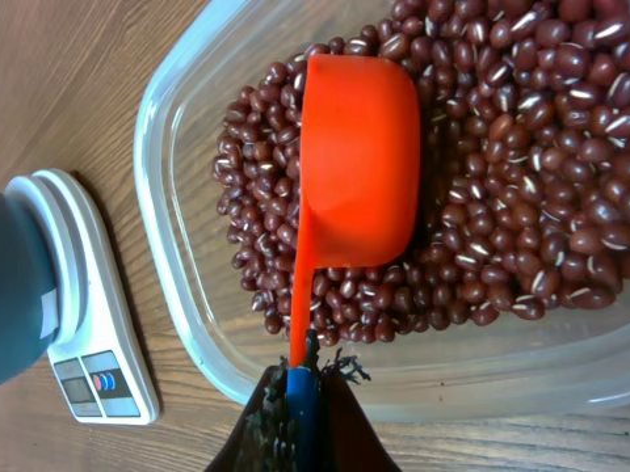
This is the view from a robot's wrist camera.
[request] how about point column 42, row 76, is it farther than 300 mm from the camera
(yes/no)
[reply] yes
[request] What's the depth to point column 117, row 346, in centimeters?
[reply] 31.0 cm
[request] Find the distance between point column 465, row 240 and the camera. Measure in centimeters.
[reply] 11.7 cm
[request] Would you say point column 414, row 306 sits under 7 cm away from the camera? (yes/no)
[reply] no
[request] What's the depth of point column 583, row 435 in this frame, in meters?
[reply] 0.141 m
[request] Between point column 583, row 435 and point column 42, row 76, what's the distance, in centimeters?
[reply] 45.9 cm
